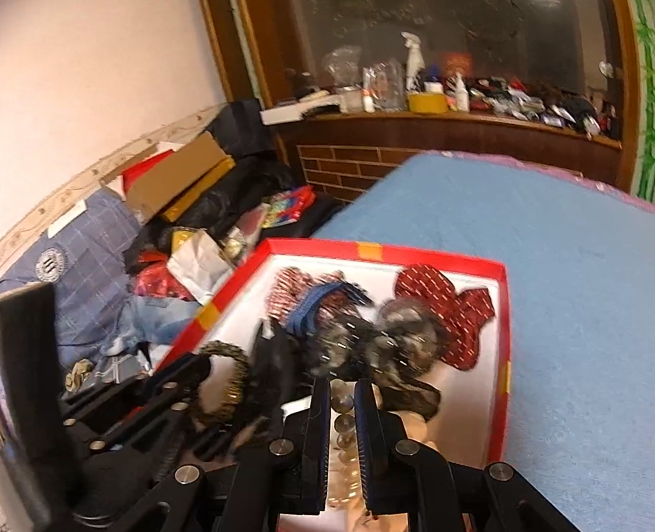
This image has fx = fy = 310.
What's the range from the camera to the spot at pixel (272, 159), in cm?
125.5 centimeters.
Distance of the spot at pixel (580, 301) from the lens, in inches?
9.2 inches.
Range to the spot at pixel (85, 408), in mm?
126 millimeters.
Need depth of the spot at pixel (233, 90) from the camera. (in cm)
122.0 centimeters.
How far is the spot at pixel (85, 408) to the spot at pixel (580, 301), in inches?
16.7 inches.
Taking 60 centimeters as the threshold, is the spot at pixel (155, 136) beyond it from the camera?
Yep.
